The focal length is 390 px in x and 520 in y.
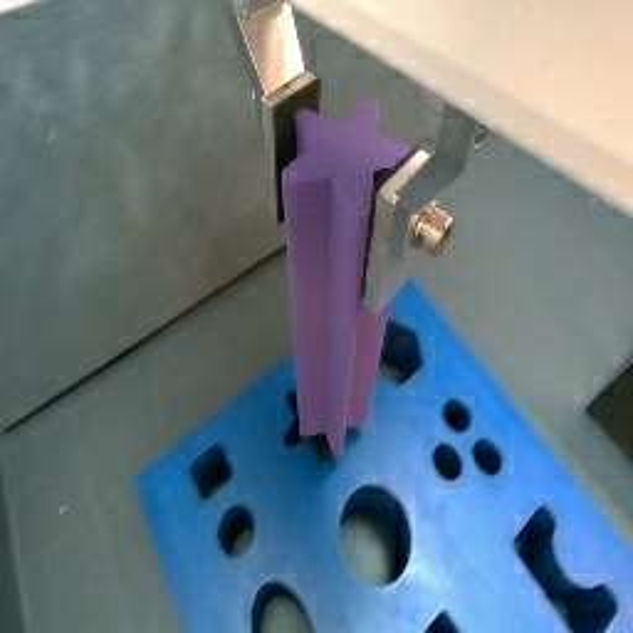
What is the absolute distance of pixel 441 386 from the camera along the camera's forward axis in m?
0.271

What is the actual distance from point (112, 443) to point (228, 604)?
5.98 inches

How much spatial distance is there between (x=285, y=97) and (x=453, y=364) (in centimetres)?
20.3

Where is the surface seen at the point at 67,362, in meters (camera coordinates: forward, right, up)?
(0.319, -0.200, -0.027)

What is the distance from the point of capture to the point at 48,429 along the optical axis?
31.2 centimetres

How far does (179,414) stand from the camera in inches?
12.44

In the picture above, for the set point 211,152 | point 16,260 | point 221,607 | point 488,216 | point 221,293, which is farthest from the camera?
point 488,216

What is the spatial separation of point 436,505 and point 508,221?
0.274m

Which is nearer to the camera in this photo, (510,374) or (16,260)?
(16,260)

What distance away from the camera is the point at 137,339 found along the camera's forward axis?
340 mm

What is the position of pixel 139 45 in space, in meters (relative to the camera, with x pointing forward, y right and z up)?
(0.313, -0.138, 0.168)

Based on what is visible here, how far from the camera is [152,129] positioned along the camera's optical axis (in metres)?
0.323

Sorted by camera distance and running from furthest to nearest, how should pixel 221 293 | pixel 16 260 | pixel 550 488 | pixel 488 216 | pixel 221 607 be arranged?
pixel 488 216, pixel 221 293, pixel 16 260, pixel 550 488, pixel 221 607

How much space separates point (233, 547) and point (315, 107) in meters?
0.222

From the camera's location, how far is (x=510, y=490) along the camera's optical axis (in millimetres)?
239

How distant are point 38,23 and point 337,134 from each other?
11.23 inches

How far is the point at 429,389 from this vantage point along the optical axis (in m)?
0.270

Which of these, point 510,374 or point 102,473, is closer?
point 102,473

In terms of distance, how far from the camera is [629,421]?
286 mm

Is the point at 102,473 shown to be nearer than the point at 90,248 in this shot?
Yes

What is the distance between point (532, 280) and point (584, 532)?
199 mm

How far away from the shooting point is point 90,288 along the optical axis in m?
0.319

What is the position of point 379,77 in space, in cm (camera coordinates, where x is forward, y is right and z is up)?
(41.8, 7.6, 19.6)
